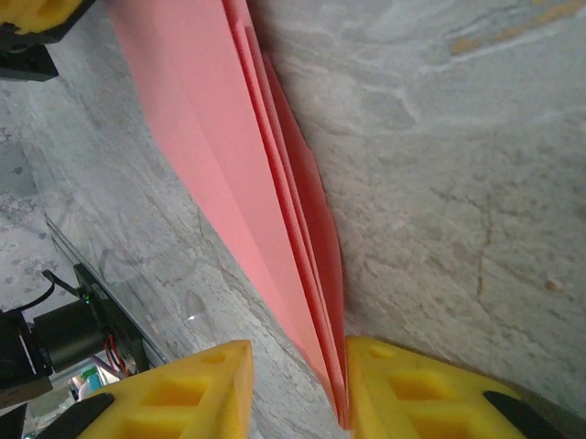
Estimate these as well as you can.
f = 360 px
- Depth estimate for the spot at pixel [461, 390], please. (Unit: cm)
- ~6.4 centimeters
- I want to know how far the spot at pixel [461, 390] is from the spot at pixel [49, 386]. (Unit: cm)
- ~41.4 centimeters
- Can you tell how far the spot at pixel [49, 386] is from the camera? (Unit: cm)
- ~34.8 centimeters
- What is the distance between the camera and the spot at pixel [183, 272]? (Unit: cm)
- ~18.6 centimeters
